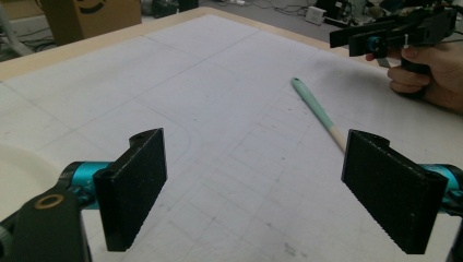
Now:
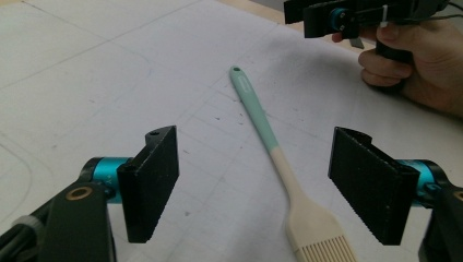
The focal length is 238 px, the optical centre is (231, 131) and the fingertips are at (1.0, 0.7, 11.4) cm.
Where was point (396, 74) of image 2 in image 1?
[418, 83]
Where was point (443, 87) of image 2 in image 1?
[457, 92]
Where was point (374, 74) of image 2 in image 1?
[400, 84]
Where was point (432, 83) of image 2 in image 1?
[448, 88]
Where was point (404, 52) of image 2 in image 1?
[423, 66]
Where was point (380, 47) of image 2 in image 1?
[404, 63]
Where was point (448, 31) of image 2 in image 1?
[456, 50]
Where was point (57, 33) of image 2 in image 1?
[170, 55]
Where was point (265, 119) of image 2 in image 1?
[323, 110]
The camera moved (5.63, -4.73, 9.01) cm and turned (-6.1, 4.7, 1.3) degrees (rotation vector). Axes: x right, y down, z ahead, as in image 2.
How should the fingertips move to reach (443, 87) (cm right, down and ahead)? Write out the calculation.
Match in image 1: (457, 92)
Lens distortion: small
With the camera's turn undone = (457, 92) rotated by (6.1, -4.7, -1.3) degrees = (426, 64)
Shift in y = 64 − 87 = -23 px
Pixels from centre = 64 − 131 = -67 px
Depth = (focal length × move down − pixels from centre × move ahead) / shift = (238 × (-4.73) − (-67) × 9.01) / (-23) = (-1125.74 − (-603.67)) / (-23) = -522.07 / (-23) = 22.7 cm
Right of the camera ≈ 20.5 cm
Down from the camera ≈ -4.2 cm
From the fingertips = (right, down, depth) − fingertips = (20.5, -4.2, 22.7) − (1.0, 0.7, 11.4) = (19.5, -4.9, 11.3) cm
If I closed now, would that point be between the fingertips? no
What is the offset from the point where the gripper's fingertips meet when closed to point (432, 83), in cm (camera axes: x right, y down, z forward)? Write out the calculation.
Match in image 1: (448, 88)
Lens distortion: small
With the camera's turn undone = (448, 88) rotated by (6.1, -4.7, -1.3) degrees = (418, 61)
Shift in y = 61 − 83 = -22 px
Pixels from centre = 61 − 131 = -70 px
Depth = (focal length × move down − pixels from centre × move ahead) / shift = (238 × (-4.73) − (-70) × 9.01) / (-22) = (-1125.74 − (-630.7)) / (-22) = -495.04 / (-22) = 22.5 cm
Right of the camera ≈ 19.2 cm
Down from the camera ≈ -4.6 cm
From the fingertips = (right, down, depth) − fingertips = (19.2, -4.6, 22.5) − (1.0, 0.7, 11.4) = (18.2, -5.3, 11.1) cm
If I closed now, would that point be between the fingertips? no
